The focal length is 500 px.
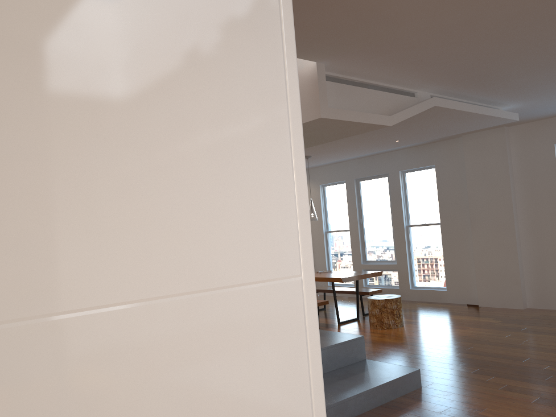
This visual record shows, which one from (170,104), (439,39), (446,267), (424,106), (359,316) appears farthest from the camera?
(446,267)

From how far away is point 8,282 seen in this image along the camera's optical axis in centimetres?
59

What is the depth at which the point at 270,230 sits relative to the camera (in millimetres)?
837

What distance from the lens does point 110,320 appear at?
66cm

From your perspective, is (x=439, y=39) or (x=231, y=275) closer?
(x=231, y=275)

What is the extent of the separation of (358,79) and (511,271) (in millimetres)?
4571

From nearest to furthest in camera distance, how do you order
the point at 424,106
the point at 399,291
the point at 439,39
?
the point at 439,39 < the point at 424,106 < the point at 399,291

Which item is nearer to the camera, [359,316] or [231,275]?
[231,275]

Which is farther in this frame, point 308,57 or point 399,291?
point 399,291

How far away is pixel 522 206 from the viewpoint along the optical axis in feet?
24.4

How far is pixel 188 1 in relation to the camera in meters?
0.77

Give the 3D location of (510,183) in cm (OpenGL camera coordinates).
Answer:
(344, 37, -744)

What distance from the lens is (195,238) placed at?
0.75 metres

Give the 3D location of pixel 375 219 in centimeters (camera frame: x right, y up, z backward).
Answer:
(187, -22, -965)

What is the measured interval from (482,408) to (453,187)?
16.8 ft

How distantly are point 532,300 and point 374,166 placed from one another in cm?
359

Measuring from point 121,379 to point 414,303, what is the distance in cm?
853

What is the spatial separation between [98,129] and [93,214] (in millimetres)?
113

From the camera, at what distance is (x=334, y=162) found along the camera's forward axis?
10.2m

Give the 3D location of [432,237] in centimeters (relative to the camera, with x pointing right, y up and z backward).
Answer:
(267, -50, -870)

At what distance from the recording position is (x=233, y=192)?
80cm

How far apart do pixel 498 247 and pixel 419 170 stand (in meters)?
1.99

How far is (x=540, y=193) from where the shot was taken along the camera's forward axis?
723 centimetres
